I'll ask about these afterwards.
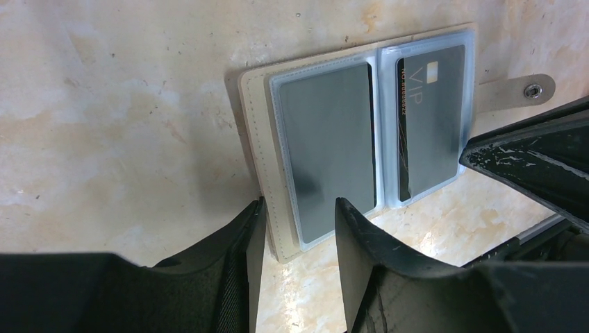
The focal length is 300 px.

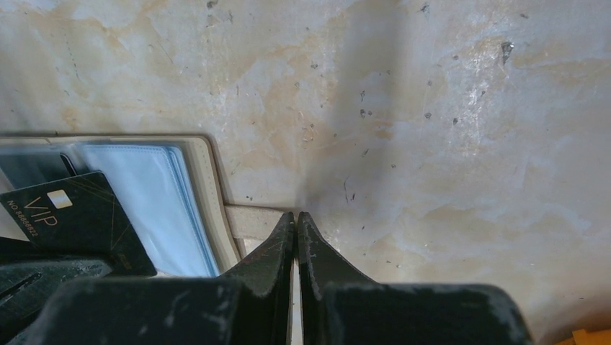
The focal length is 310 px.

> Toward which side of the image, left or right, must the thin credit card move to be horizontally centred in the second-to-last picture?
Left.
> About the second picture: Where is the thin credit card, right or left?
Left.
